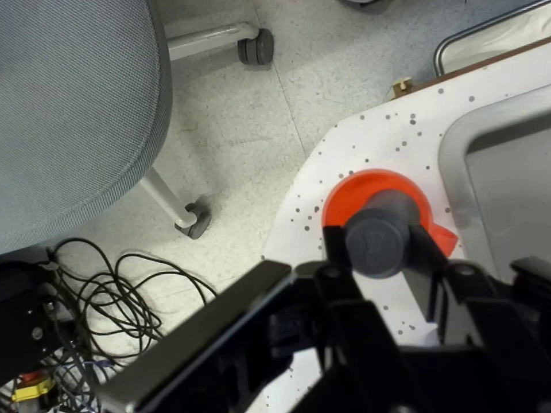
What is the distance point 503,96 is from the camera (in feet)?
0.754

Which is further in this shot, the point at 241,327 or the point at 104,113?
the point at 104,113

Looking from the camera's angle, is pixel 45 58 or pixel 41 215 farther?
pixel 41 215

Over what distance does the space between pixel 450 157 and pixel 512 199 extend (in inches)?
3.68

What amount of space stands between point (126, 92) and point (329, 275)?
1.127 feet

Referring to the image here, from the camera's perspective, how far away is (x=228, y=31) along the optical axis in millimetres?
704

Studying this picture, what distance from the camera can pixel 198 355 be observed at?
8.9cm

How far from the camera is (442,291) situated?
0.121 meters

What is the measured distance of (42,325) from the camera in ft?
3.363

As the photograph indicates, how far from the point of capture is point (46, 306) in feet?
3.394

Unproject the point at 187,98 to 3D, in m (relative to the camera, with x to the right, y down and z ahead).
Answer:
(-0.176, -0.218, 0.866)

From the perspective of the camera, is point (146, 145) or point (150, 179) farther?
point (150, 179)

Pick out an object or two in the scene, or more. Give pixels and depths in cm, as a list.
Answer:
- red cup (351, 192): 22.4 cm
- grey chair (45, 115): 42.3 cm
- sink (549, 189): 29.1 cm

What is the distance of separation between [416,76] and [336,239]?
2.172 feet

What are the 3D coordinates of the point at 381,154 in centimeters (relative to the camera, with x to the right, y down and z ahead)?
(6.5, -3.2, 25.5)

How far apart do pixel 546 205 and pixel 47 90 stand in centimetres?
44.3

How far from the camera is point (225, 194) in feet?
2.918

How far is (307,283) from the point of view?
0.413 ft
